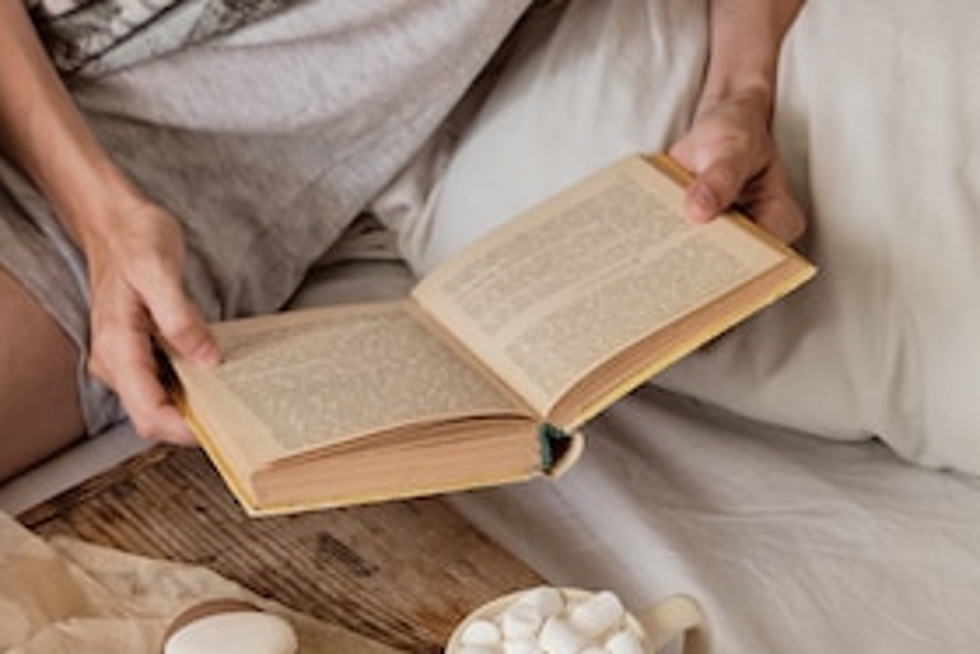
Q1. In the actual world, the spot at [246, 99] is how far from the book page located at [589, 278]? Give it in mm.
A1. 217 mm.

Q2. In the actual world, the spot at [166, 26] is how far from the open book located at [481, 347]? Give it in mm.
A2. 235 mm.

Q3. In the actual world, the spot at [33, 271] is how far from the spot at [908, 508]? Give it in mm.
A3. 386 mm.

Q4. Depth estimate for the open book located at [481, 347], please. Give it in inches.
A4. 59.5 in.

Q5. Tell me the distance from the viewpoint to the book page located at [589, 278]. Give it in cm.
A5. 150.9 cm.

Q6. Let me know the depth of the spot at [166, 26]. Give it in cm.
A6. 162.8 cm.

